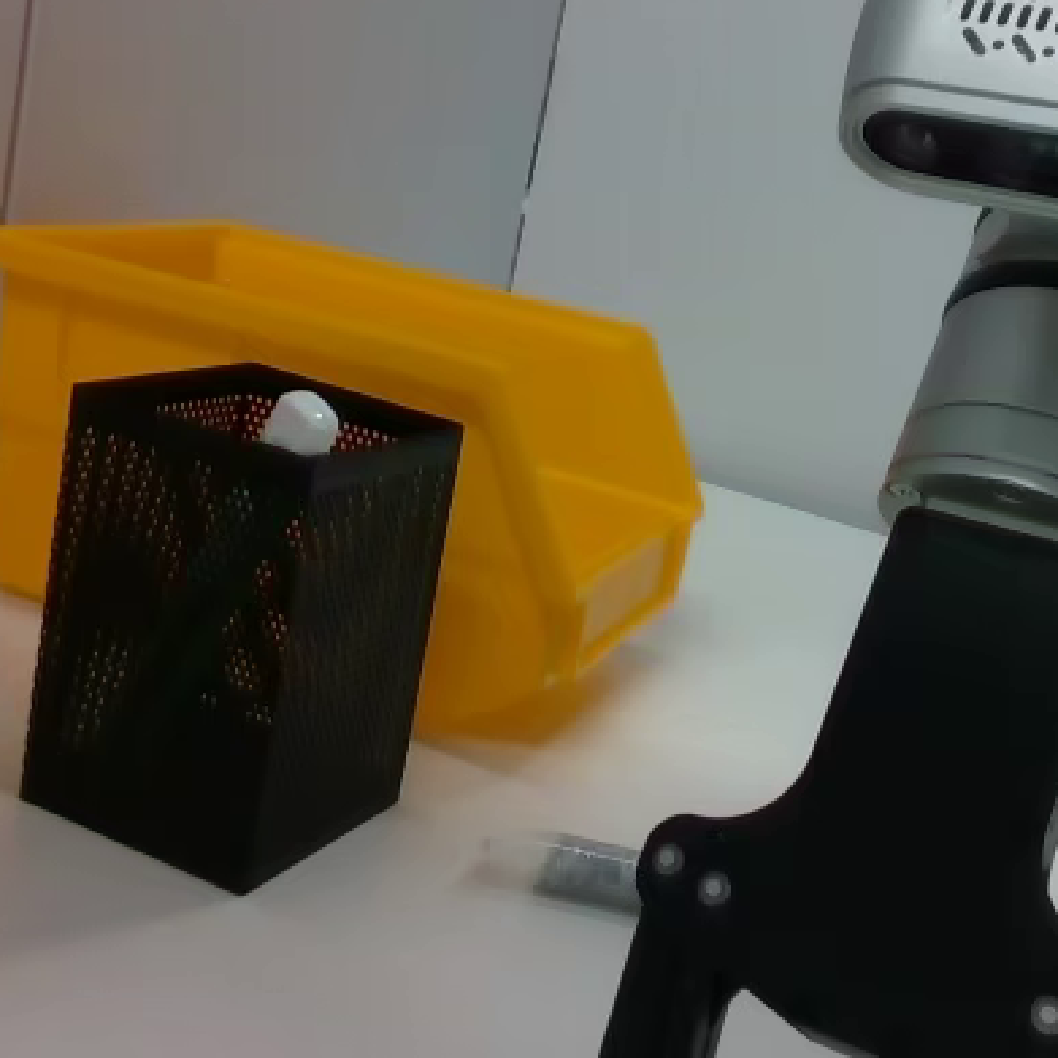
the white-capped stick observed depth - 0.38 metres.
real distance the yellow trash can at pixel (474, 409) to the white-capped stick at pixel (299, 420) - 0.11 metres.
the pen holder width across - 0.10 metres.
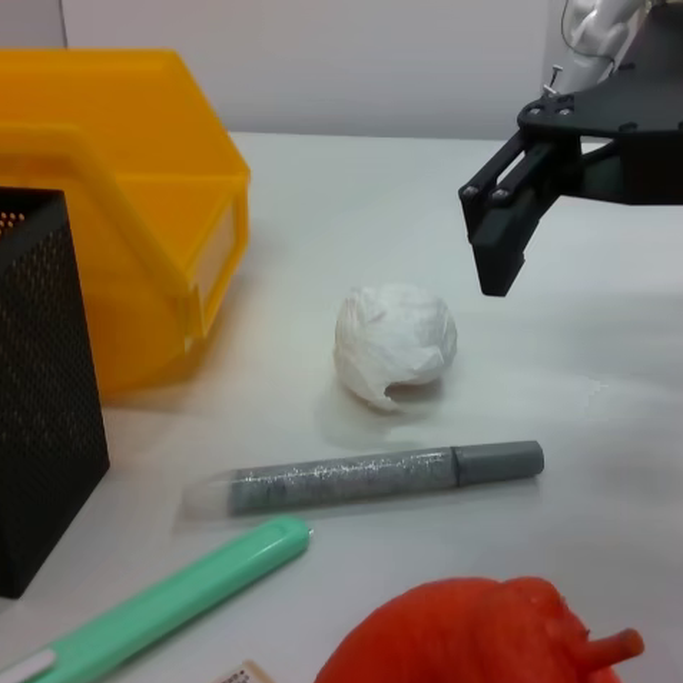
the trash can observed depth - 0.31 metres.
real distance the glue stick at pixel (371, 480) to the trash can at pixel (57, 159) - 0.16 metres.
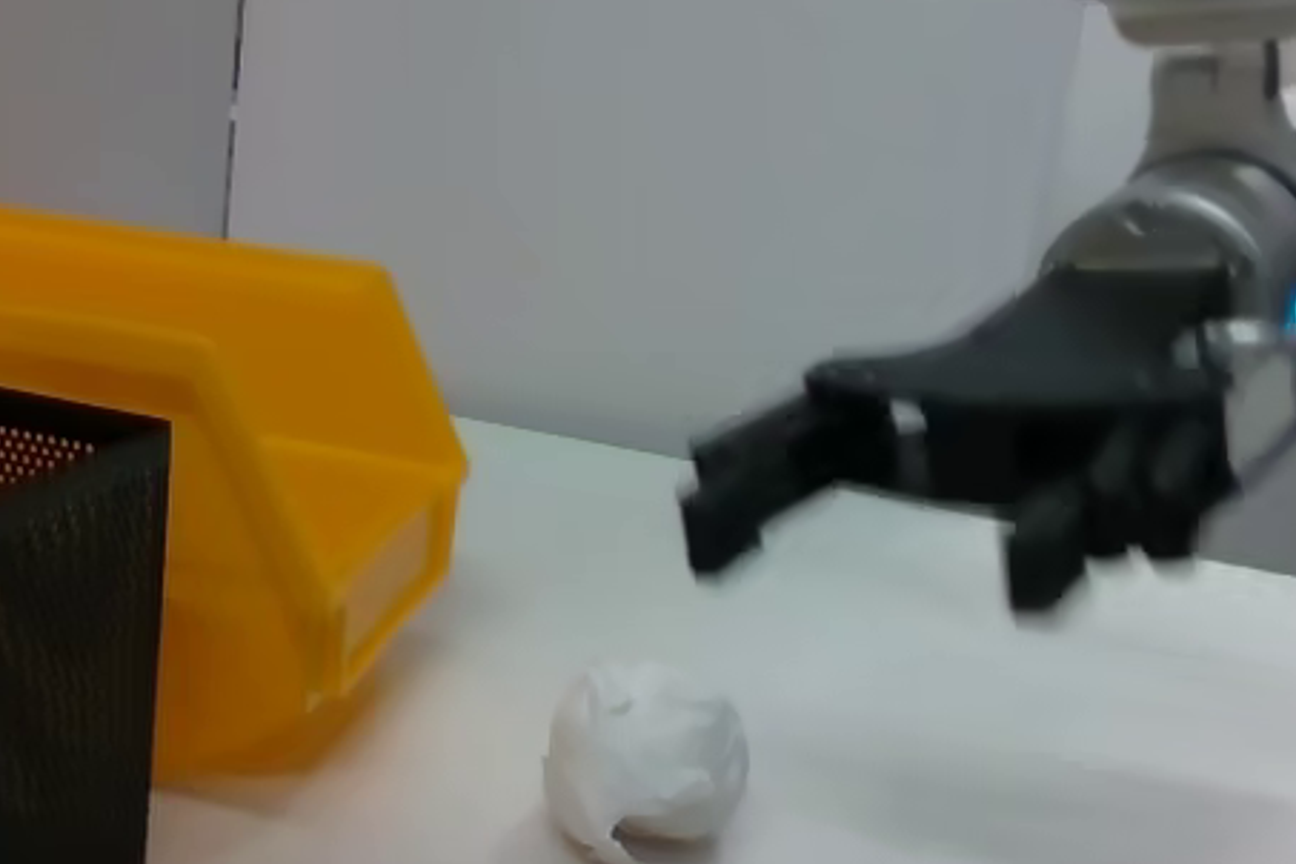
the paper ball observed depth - 0.43 metres.
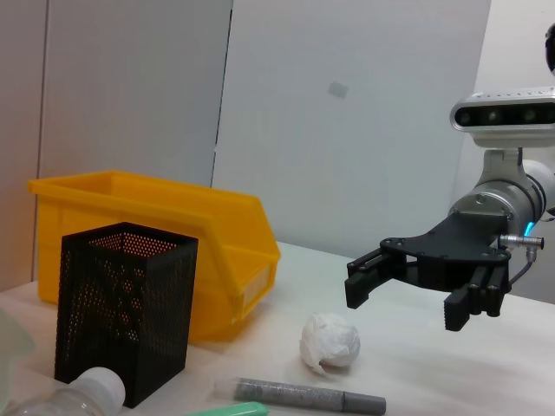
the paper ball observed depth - 0.44 metres.
